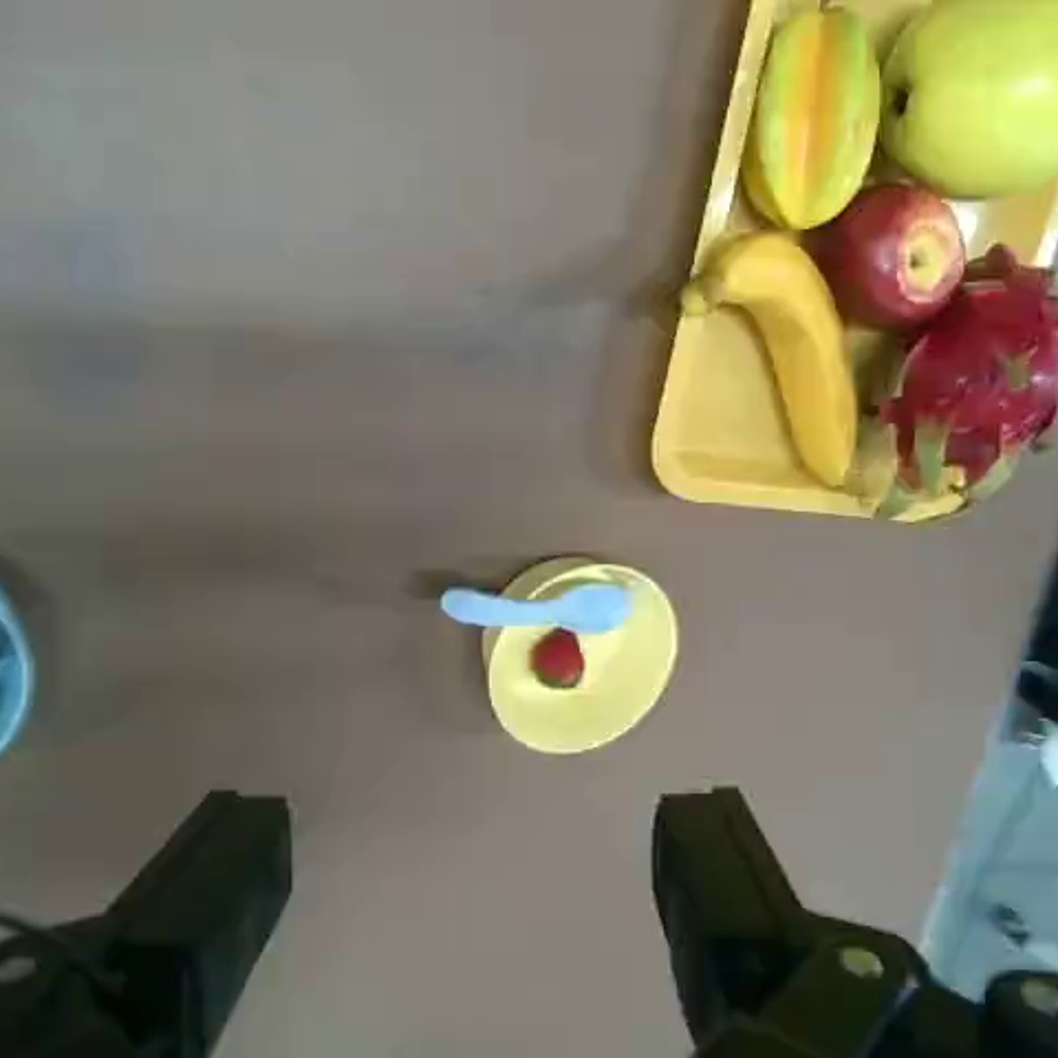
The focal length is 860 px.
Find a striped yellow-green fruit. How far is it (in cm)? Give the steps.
Pixel: (807, 155)
Edge pixels: (758, 105), (876, 131)
Size in pixels = √((876 - 758)² + (131 - 105)²) = 121 px
Actual size ≈ 6.1 cm
Depth = focal length × actual size / size in pixels = 860 × 6.1 / 121 = 43.4 cm
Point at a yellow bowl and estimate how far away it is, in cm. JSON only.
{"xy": [583, 717], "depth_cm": 51.8}
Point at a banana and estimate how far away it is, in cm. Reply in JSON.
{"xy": [763, 274], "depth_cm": 43.6}
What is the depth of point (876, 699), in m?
0.670
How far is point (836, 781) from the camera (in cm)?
68.3
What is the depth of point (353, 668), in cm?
48.6
